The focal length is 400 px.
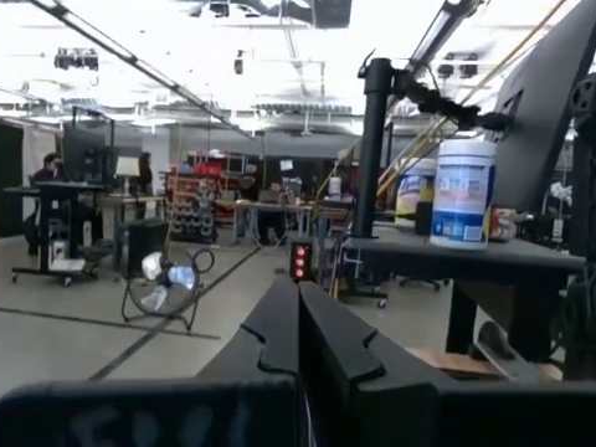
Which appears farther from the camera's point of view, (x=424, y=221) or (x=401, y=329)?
(x=401, y=329)

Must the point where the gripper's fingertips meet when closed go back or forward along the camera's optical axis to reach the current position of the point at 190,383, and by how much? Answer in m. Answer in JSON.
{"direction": "back", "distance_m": 0.074}

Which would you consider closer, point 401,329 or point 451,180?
point 451,180

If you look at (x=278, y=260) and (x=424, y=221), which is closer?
(x=424, y=221)

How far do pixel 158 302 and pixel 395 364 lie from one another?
9.837 ft

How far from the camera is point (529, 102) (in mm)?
910

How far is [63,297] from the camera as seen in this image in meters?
3.134

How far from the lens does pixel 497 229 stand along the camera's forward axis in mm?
908

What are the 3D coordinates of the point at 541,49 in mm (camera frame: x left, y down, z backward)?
(-537, -386, -933)

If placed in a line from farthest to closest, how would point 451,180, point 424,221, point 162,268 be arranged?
point 162,268 > point 424,221 > point 451,180

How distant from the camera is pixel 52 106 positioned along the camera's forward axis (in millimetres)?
4881

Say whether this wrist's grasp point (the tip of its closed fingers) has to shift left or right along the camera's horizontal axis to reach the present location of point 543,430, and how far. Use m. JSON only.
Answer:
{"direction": "right", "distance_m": 0.023}

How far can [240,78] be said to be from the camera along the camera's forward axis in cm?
529.6

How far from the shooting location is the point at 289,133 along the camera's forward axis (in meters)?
5.484

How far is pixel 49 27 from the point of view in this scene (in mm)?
4690

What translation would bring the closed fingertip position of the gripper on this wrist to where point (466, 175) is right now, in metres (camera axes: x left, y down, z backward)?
(-0.317, -0.111, -0.681)

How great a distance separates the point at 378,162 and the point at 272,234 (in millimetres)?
4764

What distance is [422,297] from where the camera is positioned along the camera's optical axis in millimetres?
4023

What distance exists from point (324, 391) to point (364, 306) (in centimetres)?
361.4

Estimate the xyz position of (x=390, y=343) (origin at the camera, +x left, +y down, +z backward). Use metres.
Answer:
(-0.016, 0.021, -0.073)

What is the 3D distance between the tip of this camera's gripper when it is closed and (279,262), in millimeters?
4941

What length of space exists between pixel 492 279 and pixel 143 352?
2.169 m

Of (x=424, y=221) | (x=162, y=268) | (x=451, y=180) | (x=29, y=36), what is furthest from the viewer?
(x=29, y=36)

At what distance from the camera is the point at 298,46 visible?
4.934m

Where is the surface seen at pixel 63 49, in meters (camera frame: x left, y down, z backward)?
(2.955, -2.206, -4.827)

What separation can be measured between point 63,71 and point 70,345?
4.041m

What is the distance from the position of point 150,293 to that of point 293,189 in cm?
284.6
